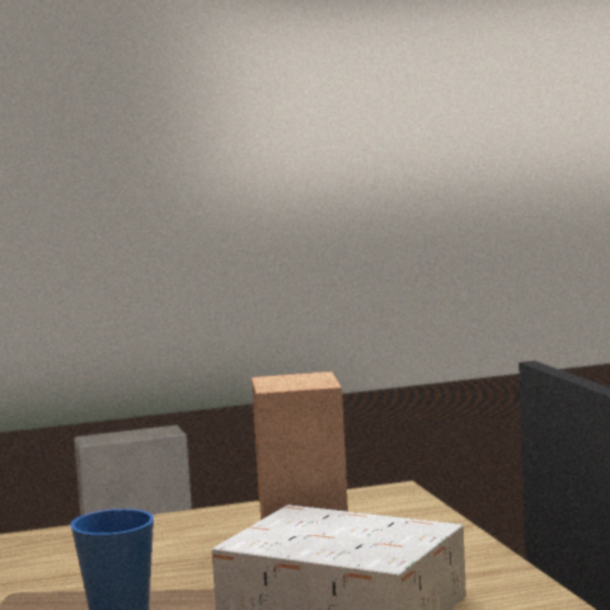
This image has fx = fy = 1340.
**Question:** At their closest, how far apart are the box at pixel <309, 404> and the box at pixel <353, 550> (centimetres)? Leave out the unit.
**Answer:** 1.1

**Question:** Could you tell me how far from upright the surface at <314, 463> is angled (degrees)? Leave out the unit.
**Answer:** 0

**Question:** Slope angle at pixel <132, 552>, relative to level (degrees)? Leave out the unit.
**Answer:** 83

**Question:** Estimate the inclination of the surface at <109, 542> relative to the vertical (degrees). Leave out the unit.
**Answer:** 7

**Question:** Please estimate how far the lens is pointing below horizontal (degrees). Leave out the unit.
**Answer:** 8

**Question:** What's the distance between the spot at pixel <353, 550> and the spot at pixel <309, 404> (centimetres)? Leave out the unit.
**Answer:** 17.6

